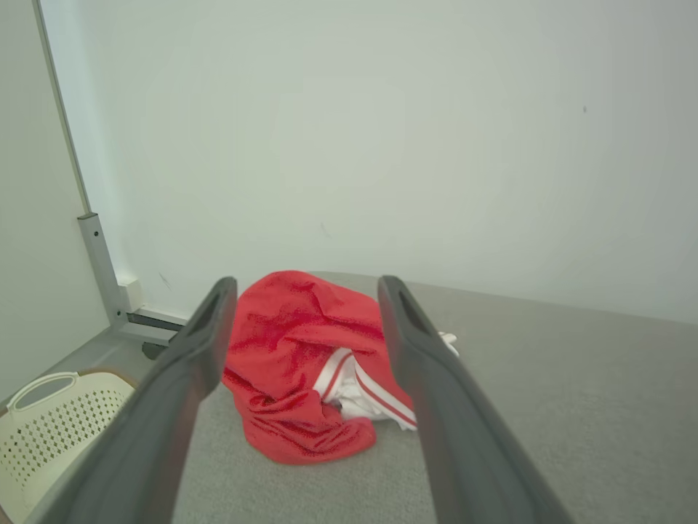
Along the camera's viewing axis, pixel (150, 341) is 88.6 centimeters out.
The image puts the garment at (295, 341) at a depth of 30.4 centimeters.
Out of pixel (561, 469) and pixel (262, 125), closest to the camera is pixel (561, 469).
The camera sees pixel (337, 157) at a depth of 66.4 centimeters.
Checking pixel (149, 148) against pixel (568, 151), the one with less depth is pixel (568, 151).
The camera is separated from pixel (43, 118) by 65.6 centimeters.
